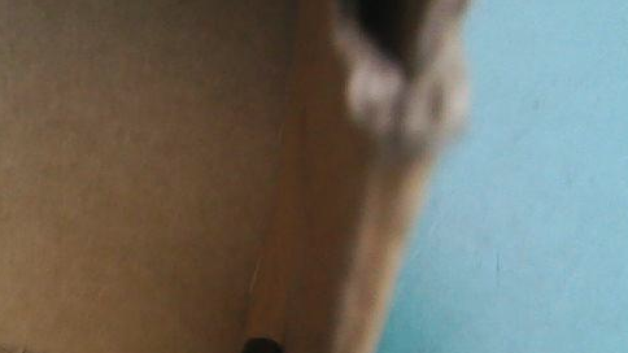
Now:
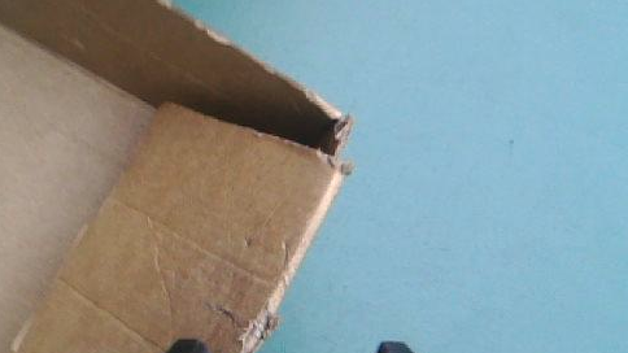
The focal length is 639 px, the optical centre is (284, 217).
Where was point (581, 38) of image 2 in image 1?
out of view
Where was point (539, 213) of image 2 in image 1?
out of view
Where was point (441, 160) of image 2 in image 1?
out of view
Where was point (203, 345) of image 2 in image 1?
on the gripper
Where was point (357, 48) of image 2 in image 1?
out of view
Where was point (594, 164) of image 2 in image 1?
out of view
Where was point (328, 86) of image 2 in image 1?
out of view
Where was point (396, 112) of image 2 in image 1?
out of view
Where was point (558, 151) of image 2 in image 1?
out of view
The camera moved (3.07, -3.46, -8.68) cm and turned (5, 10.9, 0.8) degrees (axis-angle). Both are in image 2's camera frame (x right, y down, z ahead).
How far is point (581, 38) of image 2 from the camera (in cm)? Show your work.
Match in image 1: out of view, so can't triangulate
Depth ≈ 34.0 cm
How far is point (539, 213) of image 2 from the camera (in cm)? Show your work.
Match in image 1: out of view, so can't triangulate
Depth ≈ 33.2 cm
